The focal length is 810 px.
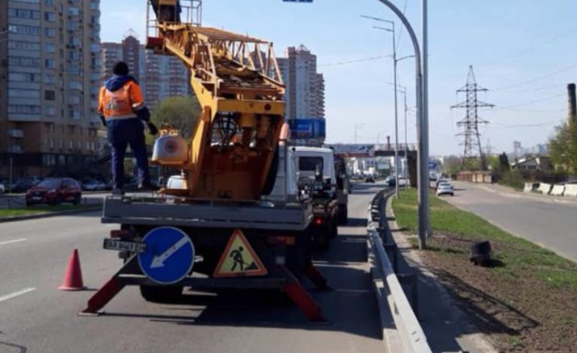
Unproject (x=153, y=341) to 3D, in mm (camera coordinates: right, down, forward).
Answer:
(-1502, 1829, 8944)

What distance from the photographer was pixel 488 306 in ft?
37.6

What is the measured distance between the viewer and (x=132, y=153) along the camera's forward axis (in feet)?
37.3

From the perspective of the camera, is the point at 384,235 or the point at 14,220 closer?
the point at 384,235

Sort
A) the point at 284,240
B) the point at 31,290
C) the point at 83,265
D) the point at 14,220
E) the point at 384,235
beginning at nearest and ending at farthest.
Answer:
the point at 284,240 < the point at 31,290 < the point at 83,265 < the point at 384,235 < the point at 14,220

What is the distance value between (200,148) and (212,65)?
127 centimetres

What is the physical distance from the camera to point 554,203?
6044cm

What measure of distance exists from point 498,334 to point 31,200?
34317 millimetres

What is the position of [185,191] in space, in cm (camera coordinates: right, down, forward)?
(-150, 22, 1173)

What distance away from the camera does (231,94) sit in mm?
11225

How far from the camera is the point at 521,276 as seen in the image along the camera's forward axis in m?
15.0

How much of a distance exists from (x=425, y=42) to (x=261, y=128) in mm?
10246

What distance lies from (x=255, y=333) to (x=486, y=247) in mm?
8388

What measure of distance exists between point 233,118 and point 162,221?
7.51 feet

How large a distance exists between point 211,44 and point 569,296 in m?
6.89

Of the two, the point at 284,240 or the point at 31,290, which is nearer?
the point at 284,240

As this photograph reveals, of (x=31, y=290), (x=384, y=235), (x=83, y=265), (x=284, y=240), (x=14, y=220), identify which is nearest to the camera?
(x=284, y=240)

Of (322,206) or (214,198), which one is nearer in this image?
(214,198)

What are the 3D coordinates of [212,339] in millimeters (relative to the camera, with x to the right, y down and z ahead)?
(-869, 1857, 9189)

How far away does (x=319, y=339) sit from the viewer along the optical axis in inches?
368

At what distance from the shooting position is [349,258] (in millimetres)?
18861

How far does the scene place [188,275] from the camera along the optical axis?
10170 mm

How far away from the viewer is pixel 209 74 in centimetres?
1178
